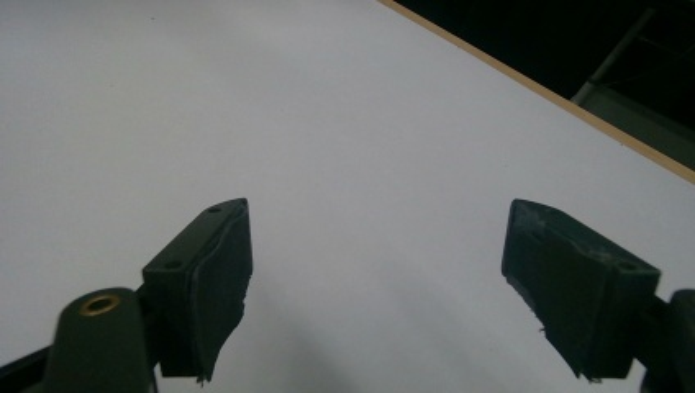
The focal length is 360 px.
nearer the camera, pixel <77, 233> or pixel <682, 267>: pixel <77, 233>
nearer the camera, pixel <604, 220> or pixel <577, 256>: pixel <577, 256>
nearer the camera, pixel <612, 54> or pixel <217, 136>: pixel <217, 136>
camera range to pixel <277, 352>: 13.1 centimetres
